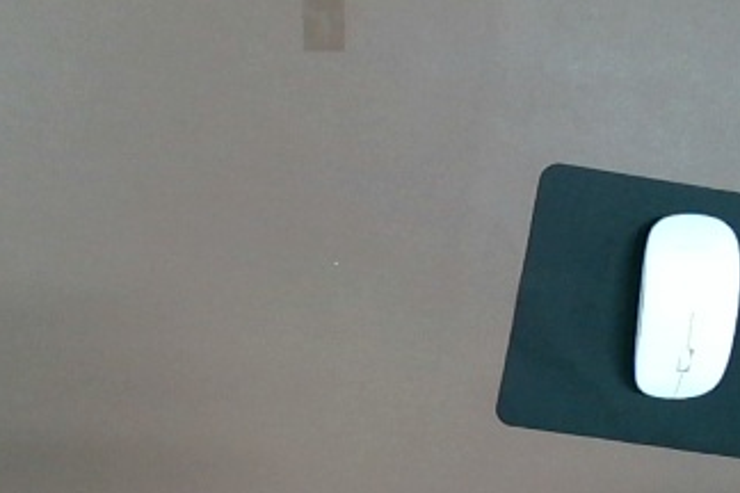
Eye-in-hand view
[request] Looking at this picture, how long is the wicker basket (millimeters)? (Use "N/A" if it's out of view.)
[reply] N/A
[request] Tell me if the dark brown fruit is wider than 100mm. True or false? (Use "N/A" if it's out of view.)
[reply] N/A
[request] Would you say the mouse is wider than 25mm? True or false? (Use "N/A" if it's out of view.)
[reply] true
